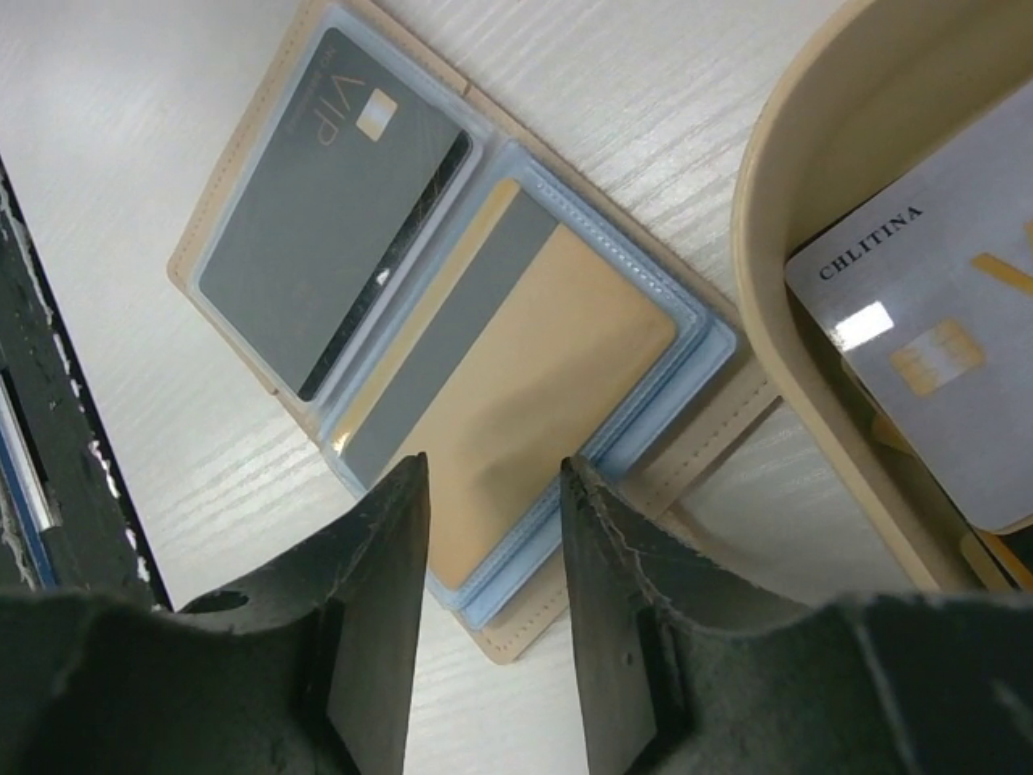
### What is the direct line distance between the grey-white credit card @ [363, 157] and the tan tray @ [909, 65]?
My estimate is 0.120 m.

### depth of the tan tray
Roughly 0.115 m from the viewpoint.

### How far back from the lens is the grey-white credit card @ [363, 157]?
About 0.178 m from the camera.

